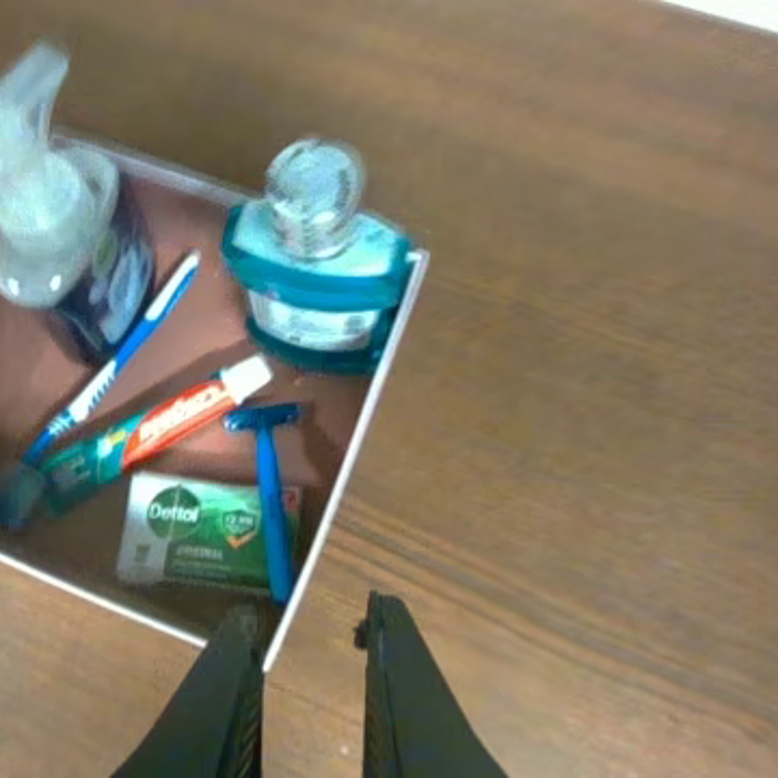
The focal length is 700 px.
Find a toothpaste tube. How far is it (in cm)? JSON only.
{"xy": [87, 465], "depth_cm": 38.9}
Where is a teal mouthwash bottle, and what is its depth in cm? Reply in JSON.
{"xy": [318, 260], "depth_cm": 28.1}
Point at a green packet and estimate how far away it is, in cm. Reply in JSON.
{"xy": [193, 519], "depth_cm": 35.8}
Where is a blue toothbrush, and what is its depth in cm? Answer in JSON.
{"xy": [20, 489], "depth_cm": 39.2}
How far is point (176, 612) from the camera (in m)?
0.35
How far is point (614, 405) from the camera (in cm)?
39.5
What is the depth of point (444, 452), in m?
0.39
